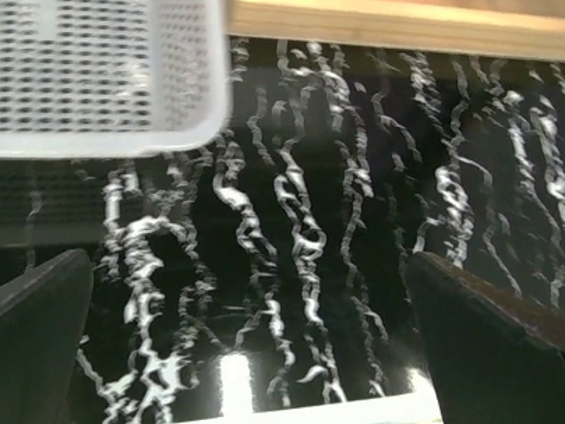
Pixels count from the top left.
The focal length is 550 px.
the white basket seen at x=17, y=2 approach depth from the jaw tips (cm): 35.2
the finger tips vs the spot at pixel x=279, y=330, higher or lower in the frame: higher
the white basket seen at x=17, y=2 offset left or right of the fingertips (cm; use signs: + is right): -21.5
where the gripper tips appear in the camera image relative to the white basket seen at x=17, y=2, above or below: below
